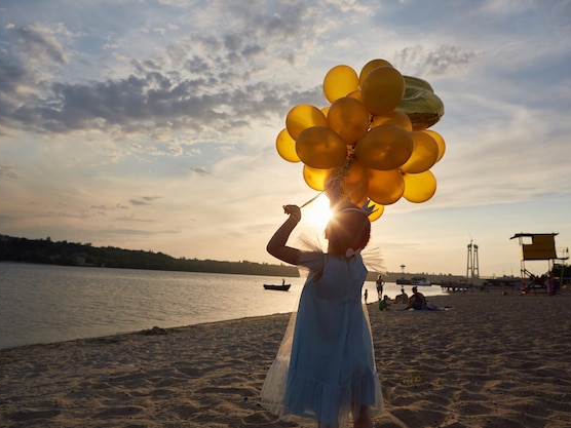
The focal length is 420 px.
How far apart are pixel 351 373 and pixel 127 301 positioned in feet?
108

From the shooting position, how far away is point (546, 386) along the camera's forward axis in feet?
16.4

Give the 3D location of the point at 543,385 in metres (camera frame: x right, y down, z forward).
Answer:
(3.11, 2.06, 5.04)

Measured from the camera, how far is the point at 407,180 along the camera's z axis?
157 inches

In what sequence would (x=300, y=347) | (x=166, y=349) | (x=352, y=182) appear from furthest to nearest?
(x=166, y=349), (x=352, y=182), (x=300, y=347)

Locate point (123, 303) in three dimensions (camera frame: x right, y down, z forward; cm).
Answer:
(-1172, 647, 3073)

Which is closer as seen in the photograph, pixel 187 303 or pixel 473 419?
pixel 473 419

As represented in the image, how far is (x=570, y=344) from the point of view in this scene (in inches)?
307

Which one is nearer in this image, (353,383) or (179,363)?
(353,383)

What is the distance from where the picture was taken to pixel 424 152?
11.4ft

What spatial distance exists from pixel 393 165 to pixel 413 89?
119cm

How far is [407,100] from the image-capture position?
3.78m

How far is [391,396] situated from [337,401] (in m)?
2.51

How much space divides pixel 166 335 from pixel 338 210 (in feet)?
38.2

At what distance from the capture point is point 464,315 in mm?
15693

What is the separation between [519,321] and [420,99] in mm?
11263

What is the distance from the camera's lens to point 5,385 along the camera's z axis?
20.6 feet

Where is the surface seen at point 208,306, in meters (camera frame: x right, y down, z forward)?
(-5.89, 7.12, 32.59)

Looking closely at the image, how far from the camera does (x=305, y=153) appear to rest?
3.21 metres

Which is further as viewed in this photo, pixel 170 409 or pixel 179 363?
pixel 179 363

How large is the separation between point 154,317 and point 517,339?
1842 centimetres

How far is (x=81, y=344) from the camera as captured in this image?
440 inches

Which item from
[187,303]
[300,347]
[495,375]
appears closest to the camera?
[300,347]
